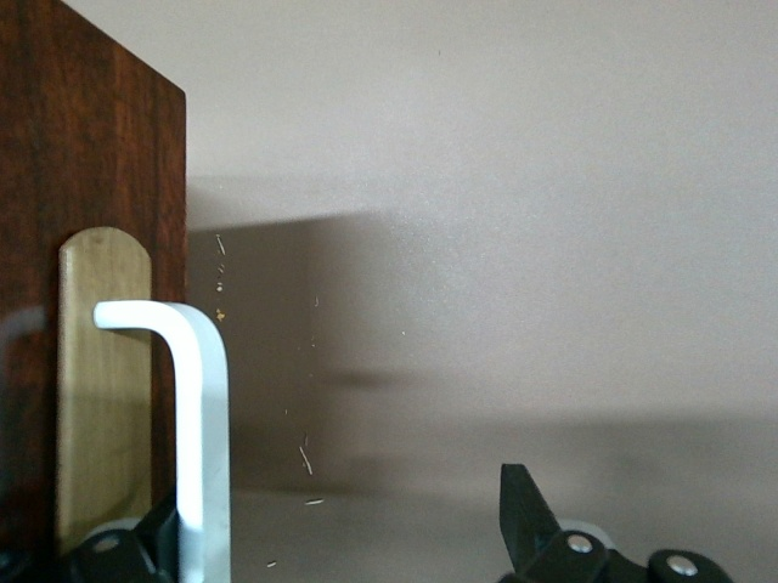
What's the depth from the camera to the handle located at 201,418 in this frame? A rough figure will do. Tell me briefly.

117mm from the camera.

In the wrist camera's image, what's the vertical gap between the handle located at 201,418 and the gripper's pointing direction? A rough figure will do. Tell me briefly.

Estimate: 36mm up.

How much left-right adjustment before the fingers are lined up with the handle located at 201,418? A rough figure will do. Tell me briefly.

Approximately 37mm left.

